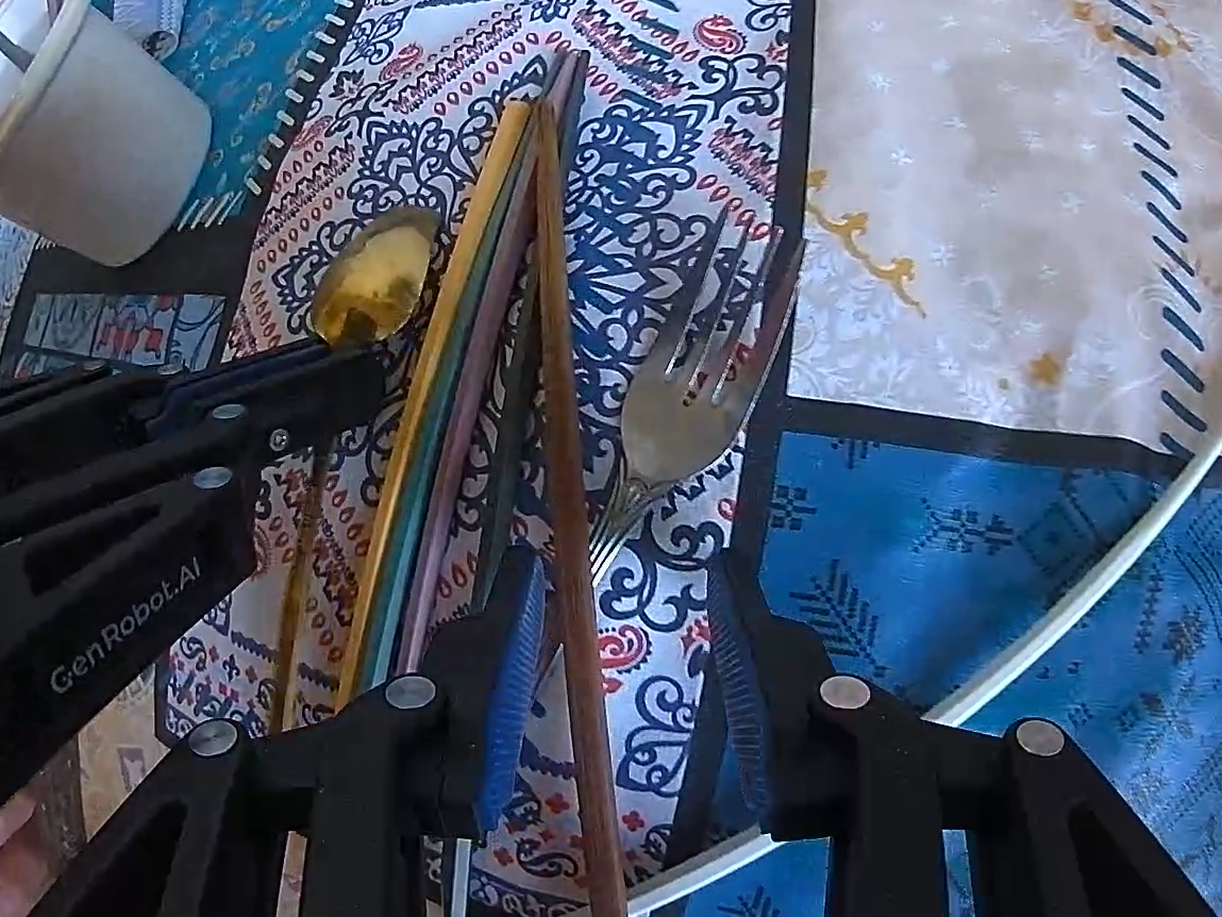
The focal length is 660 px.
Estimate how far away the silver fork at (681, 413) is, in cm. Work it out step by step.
True span ≈ 8.6 cm
Endpoints: (599, 580), (774, 229)
Span in the image = √((774 - 599)² + (580 - 229)²) = 392 px
Distance = focal length × true span / span in the image = 660 × 8.6 / 392 = 14.5 cm
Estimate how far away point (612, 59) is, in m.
0.169
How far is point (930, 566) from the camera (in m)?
0.118
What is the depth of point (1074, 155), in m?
0.127
